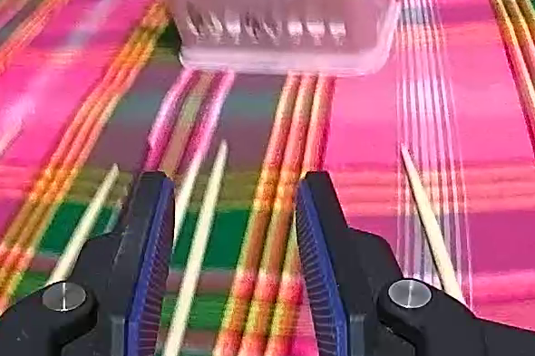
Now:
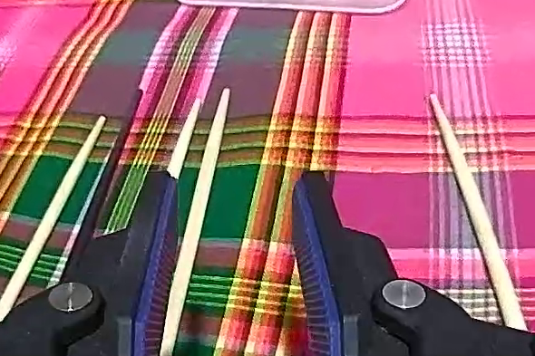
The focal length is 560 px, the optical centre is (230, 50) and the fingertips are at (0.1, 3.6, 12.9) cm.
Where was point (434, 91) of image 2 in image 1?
[405, 143]
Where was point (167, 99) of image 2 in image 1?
[172, 152]
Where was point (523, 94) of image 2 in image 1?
[486, 144]
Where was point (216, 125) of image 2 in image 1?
[215, 174]
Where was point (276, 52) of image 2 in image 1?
[268, 111]
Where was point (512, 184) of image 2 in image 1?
[471, 222]
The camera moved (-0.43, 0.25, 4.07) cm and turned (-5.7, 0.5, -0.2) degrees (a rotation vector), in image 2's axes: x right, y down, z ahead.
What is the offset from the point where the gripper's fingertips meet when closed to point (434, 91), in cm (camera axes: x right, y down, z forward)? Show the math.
Match in image 1: (405, 143)
Lens distortion: small
Without the rotation = (405, 143) rotated by (5.7, -0.5, 0.2) degrees = (397, 87)
Shift in x = 397 − 434 = -37 px
Pixels from centre = 397 − 230 = 167 px
Depth = (focal length × move right − pixels from centre × move ahead) / shift = (560 × (-0.43) − 167 × 4.07) / (-37) = (-240.8 − 679.69) / (-37) = -920.49 / (-37) = 24.9 cm
Right of the camera ≈ 9.5 cm
Down from the camera ≈ 2.0 cm
From the fingertips = (right, down, depth) − fingertips = (9.5, 2.0, 24.9) − (0.1, 3.6, 12.9) = (9.4, -1.6, 12.0) cm
Would the fingertips close on that exact spot? no
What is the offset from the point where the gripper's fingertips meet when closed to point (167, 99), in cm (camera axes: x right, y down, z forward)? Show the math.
Match in image 1: (172, 152)
Lens distortion: small
Without the rotation = (172, 152) rotated by (5.7, -0.5, 0.2) degrees = (168, 95)
Shift in y = 95 − 99 = -4 px, too small to triangulate
Estimated depth ≈ 28.1 cm
Right of the camera = (x − centre x) × depth / focal length = (167 − 230) × 28.1 / 560 = -3.2 cm
Down from the camera = (y − centre y) × depth / focal length = (99 − 50) × 28.1 / 560 = 2.5 cm
From the fingertips = (right, down, depth) − fingertips = (-3.2, 2.5, 28.1) − (0.1, 3.6, 12.9) = (-3.3, -1.1, 15.2) cm
Would the fingertips close on that exact spot? no
